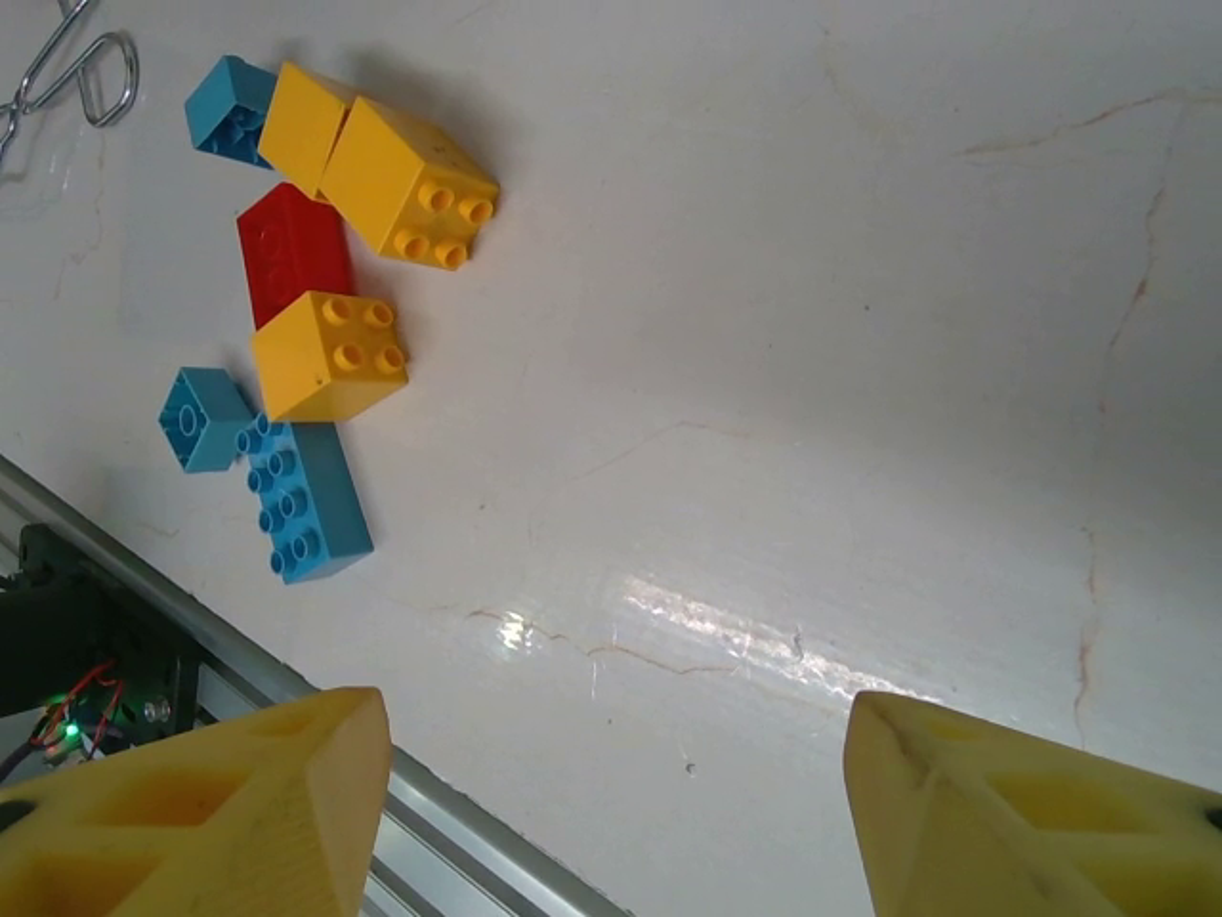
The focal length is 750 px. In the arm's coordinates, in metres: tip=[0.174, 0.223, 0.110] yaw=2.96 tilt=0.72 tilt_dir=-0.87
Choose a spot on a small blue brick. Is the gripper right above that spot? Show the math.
Small blue brick: at (226, 109)
Where the gripper would land: (854, 590)
Offset right in the image ≈ -0.211 m
Offset up in the image ≈ 0.150 m
Image right, in the arm's axes = (cos(yaw), sin(yaw)) = (cos(2.96), sin(2.96)) = (-0.984, 0.181)
Image up, in the arm's axes = (-sin(yaw), cos(yaw)) = (-0.181, -0.984)
Move = offset right · image right + offset up · image up = -0.211 · (-0.984, 0.181) + 0.150 · (-0.181, -0.984) = (0.180, -0.186) m
New position = tip + move = (0.174, 0.223) + (0.180, -0.186) = (0.354, 0.037) m
Length of the move = √(0.180² + (-0.186)²) = 0.259 m
Lined up (within 0.02 m)? 0.259 ≥ 0.02, so no
